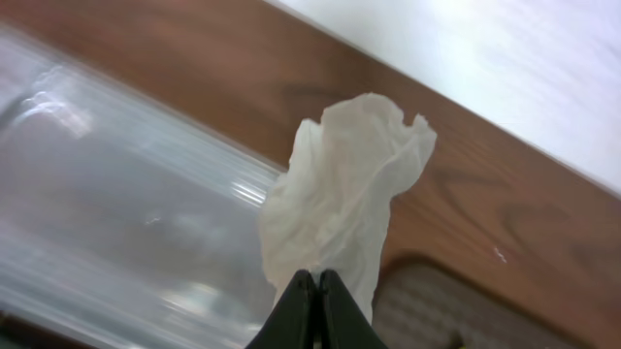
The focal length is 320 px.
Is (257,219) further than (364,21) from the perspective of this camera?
No

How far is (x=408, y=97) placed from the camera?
14.74 inches

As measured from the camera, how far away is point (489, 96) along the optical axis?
1.167ft

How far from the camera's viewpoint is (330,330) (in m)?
0.06

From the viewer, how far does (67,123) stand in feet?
0.95

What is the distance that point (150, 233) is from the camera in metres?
0.28

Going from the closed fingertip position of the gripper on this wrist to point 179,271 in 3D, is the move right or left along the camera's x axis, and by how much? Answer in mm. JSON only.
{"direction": "left", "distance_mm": 117}

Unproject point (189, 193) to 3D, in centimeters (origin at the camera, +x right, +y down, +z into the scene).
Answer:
(-11.6, 1.7, 29.7)

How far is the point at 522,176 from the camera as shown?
1.255 ft

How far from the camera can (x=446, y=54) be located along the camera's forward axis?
32.8cm

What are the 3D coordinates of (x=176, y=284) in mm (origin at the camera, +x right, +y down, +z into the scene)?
(-120, 96, 275)

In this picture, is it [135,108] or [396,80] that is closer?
[135,108]

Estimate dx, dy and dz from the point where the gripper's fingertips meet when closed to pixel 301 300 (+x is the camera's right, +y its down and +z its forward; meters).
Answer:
(-0.002, -0.004, -0.021)

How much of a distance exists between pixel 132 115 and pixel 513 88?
0.39 meters

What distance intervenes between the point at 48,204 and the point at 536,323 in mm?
496

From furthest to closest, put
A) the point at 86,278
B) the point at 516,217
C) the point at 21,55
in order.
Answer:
the point at 516,217
the point at 21,55
the point at 86,278

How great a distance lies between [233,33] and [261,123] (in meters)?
0.11

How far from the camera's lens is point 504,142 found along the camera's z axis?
15.33 inches

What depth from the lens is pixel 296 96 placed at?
34.5 centimetres

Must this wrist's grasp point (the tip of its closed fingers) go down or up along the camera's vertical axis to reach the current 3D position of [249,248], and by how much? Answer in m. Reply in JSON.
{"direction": "down", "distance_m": 0.035}

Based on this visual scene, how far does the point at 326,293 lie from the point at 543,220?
405 millimetres

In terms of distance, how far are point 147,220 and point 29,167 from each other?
0.364ft

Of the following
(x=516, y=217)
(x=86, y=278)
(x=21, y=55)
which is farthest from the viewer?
(x=516, y=217)

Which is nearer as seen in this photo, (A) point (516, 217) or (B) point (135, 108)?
(B) point (135, 108)

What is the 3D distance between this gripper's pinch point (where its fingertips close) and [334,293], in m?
0.02

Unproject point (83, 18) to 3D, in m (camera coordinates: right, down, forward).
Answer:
(-0.233, -0.159, 0.317)

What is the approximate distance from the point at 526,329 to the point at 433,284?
119 millimetres
